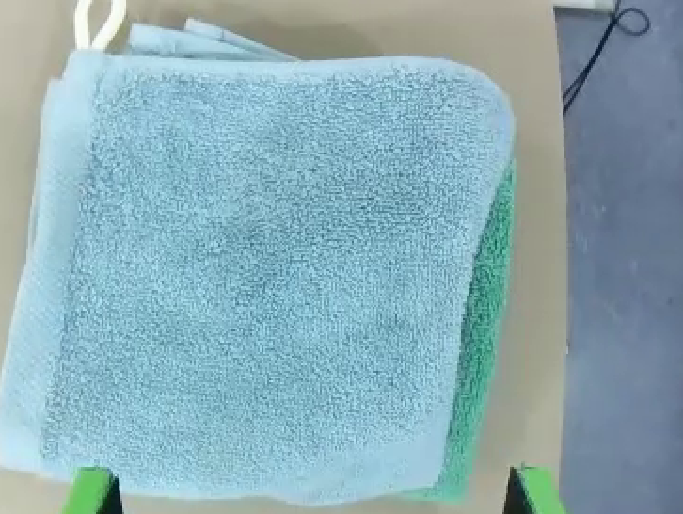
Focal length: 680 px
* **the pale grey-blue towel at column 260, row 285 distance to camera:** 25.4cm
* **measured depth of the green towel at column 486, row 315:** 28.2cm
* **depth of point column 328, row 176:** 24.9cm
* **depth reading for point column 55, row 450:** 23.6cm
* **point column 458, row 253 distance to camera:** 25.9cm
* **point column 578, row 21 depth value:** 120.6cm
